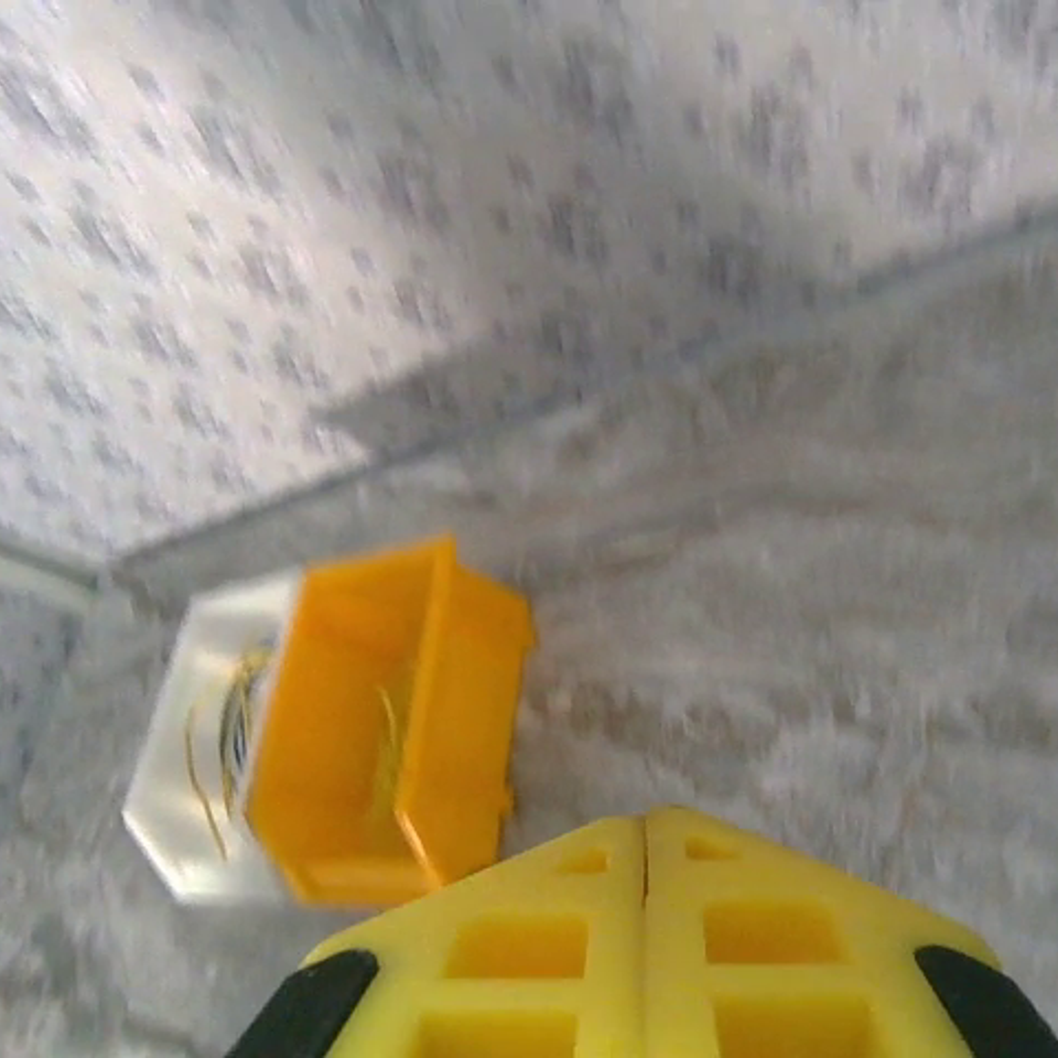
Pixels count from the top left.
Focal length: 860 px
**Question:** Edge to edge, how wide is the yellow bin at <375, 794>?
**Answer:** It measures about 13.4 centimeters.

